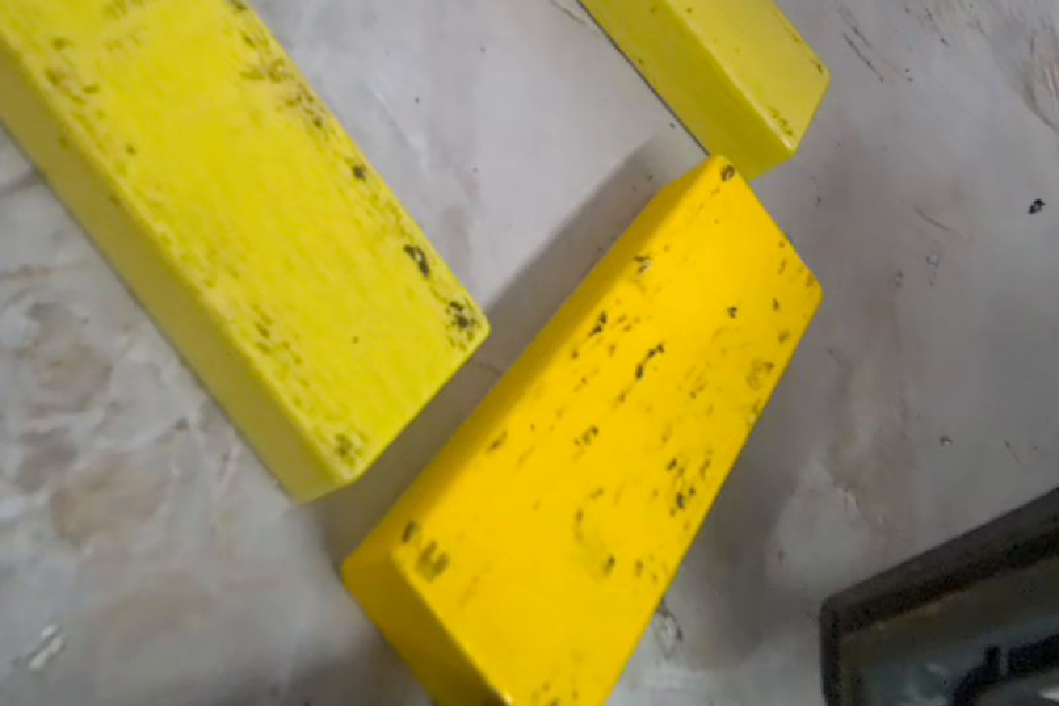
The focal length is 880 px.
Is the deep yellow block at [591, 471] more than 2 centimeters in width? Yes
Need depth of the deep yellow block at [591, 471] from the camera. ~4.3 inches
